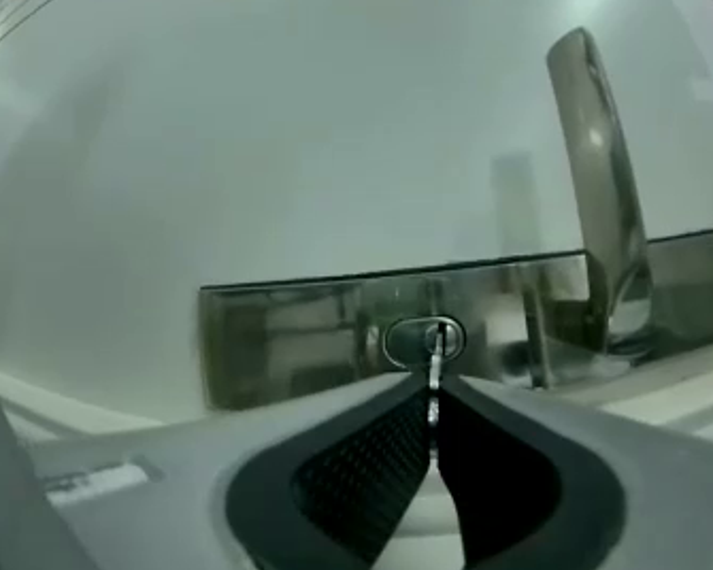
### Camera-to-metal lock plate at (284,326) range? (in inches) No need to be exact.
6 inches.

### I'd like the distance from the camera to the surface at (143,126). (in inches) No need to be exact.
8 inches.

### camera to the keyhole at (441,337) distance pls
(in inches) No need to be exact.
6 inches.

### Give the depth of the handle at (601,179) relative to the camera. (in inches) No need to be exact.
4 inches.

### How far is it from the keyhole at (441,337) over to the handle at (601,179)? (in inches) No need to be exact.
4 inches.

### If you stretched a string from the metal lock plate at (284,326) straight to the surface at (143,126), how long would it be? (in inches) No need to be exact.
7 inches.

### Say the depth of the surface at (401,124). (in inches) No need to be exact.
6 inches.

